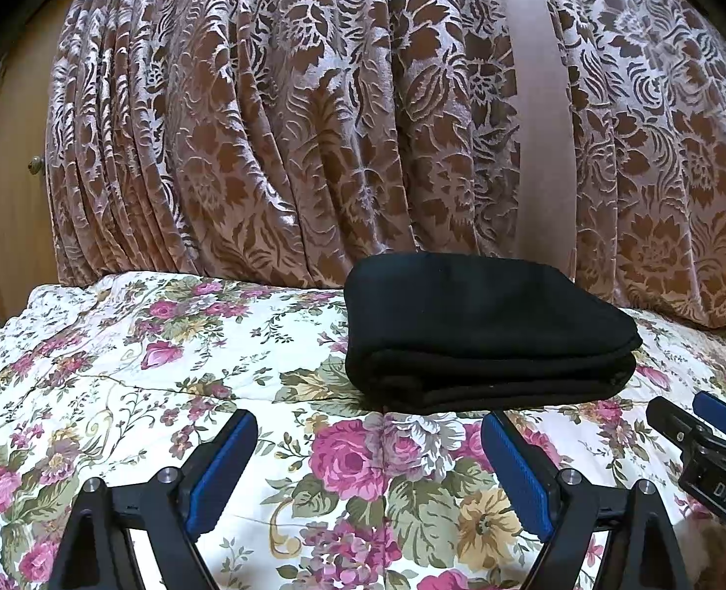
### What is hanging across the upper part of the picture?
A brown patterned curtain

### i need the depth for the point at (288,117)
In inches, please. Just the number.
14.7

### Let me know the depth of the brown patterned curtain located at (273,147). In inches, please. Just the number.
15.7

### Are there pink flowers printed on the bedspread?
Yes, the bedspread has pink flowers printed on it.

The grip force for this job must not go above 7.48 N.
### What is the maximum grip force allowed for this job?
The maximum grip force allowed is 7.48 N.

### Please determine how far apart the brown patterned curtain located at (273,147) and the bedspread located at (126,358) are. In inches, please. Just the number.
13.8

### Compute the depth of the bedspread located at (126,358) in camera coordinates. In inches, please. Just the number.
10.5

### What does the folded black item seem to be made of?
It seems to be made of soft fabric.

